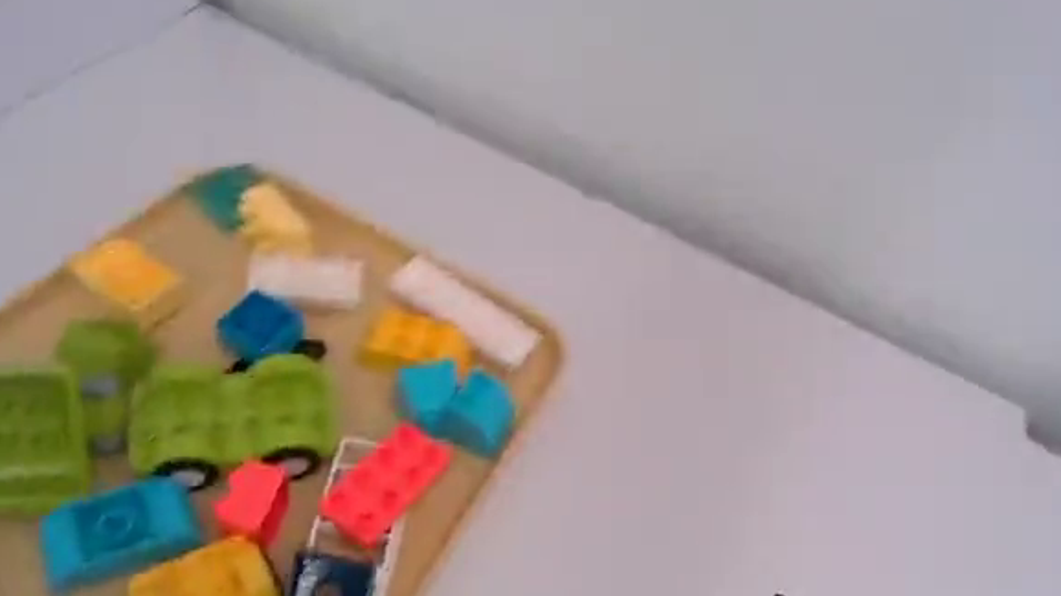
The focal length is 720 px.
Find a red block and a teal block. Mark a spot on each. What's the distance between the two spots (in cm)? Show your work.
Red block: at (390, 479), depth ≈ 34.8 cm
Teal block: at (426, 387), depth ≈ 37.7 cm
Offset in the image plane ≈ 4.7 cm
Depth offset = 37.7 - 34.8 = 2.9 cm
Total distance = √(offset in the image plane² + depth offset²) = √(4.7² + 2.9²) = 5.5 cm
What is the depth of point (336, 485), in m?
0.358
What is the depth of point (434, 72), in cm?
56.3
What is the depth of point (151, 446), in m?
0.330
